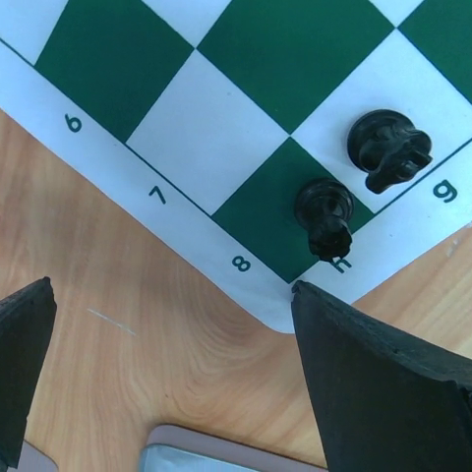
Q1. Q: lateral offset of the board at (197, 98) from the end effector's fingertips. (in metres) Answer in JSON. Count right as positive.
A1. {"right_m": 0.007}

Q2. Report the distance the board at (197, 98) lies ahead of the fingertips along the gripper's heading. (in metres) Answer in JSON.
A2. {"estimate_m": 0.031}

